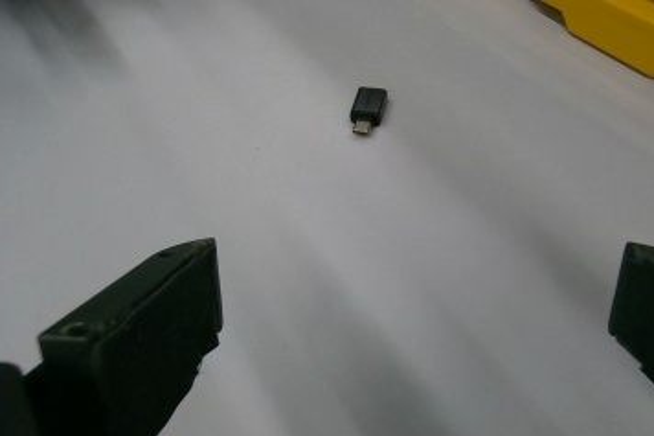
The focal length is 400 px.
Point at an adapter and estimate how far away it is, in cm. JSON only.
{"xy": [368, 105], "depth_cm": 18.9}
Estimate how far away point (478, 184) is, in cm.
17.3
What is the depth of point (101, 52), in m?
0.240
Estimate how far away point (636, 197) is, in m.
0.164
